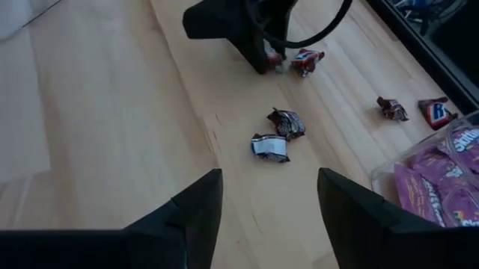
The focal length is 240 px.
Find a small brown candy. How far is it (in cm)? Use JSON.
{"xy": [393, 109], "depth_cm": 30.6}
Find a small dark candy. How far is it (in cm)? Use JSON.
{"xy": [285, 119], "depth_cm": 26.2}
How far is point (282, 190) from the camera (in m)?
0.249
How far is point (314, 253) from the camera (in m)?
0.228
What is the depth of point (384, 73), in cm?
37.0
